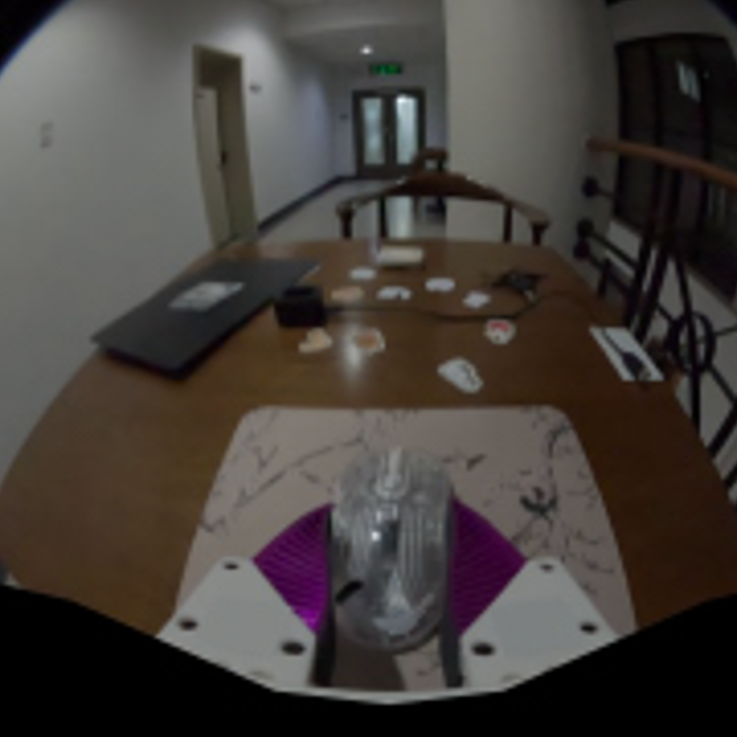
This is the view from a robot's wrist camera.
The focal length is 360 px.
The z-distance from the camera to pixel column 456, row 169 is 1467 mm.
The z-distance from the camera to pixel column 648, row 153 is 634 mm.
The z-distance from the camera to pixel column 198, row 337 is 327 mm.
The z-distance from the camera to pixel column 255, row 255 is 556 mm.
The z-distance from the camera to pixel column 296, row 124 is 3797 mm.
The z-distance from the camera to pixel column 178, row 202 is 2047 mm.
